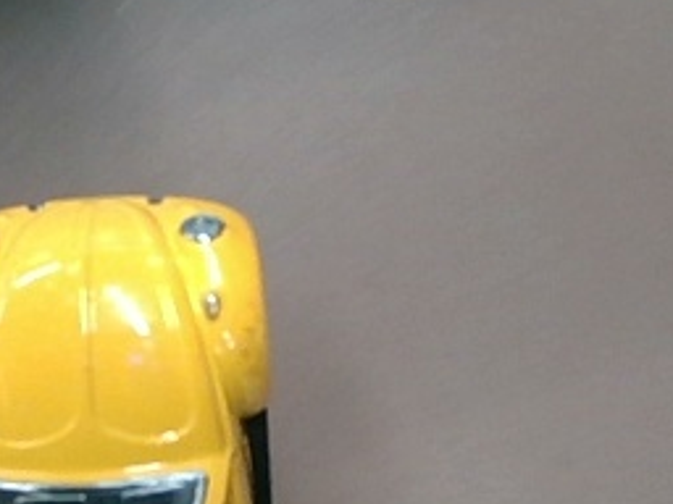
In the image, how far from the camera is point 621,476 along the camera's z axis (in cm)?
25.5

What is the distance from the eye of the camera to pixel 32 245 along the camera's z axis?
0.123 meters

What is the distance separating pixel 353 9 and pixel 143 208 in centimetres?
12.9

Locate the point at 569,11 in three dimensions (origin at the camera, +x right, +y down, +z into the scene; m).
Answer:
(0.054, -0.057, 0.252)

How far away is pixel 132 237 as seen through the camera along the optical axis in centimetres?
12.4

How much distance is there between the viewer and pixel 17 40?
9.29 inches

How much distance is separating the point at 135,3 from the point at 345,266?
80 mm

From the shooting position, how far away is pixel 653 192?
255 millimetres

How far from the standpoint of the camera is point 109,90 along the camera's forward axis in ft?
0.783

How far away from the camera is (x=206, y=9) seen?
0.792 ft

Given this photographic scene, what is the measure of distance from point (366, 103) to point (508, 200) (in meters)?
0.041

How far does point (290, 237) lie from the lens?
0.803 feet

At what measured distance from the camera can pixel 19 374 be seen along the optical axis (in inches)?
4.62

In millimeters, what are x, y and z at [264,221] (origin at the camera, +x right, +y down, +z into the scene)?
(-18, -7, 244)

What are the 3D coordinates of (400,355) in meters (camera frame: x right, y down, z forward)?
(0.015, 0.025, 0.248)

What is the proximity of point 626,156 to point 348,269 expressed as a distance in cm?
7.2

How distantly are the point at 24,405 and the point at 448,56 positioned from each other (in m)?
0.160
